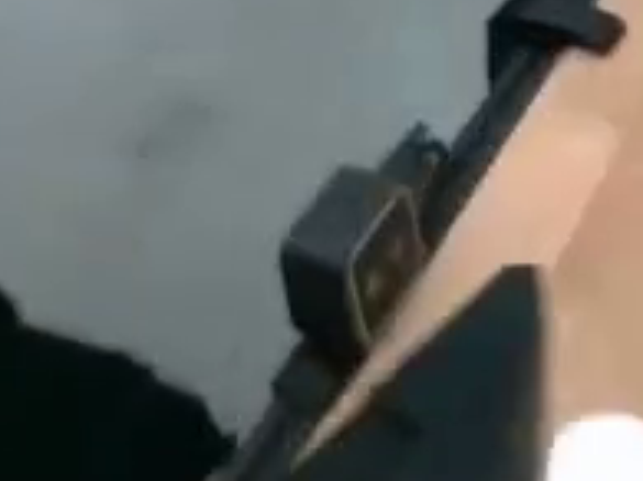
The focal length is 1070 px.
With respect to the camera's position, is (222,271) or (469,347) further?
(222,271)

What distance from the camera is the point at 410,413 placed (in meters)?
0.073

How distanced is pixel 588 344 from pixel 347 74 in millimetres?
1406

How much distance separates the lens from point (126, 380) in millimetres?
641

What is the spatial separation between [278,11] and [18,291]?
681 millimetres

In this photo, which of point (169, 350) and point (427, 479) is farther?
point (169, 350)

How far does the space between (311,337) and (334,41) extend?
148.4cm

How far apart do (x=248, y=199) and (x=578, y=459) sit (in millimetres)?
1321

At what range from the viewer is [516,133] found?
439mm

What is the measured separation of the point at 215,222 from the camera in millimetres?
1537

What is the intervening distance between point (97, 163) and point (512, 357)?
1613 millimetres

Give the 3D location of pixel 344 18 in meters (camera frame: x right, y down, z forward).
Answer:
(0.043, -0.387, 1.845)

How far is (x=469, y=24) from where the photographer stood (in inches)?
70.73

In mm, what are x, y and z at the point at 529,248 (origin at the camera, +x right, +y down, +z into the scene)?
(78, 3, 396)

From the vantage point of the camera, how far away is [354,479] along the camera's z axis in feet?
0.213

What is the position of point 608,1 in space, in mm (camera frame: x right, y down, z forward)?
(140, -116, 498)

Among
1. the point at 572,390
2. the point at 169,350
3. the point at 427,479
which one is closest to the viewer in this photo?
the point at 427,479

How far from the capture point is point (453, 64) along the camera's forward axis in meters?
1.731

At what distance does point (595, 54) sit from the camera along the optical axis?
0.470m

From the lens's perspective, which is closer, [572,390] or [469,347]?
[469,347]

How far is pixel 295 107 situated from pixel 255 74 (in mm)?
114

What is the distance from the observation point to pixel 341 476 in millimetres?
66

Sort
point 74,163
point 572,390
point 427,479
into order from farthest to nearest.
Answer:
1. point 74,163
2. point 572,390
3. point 427,479
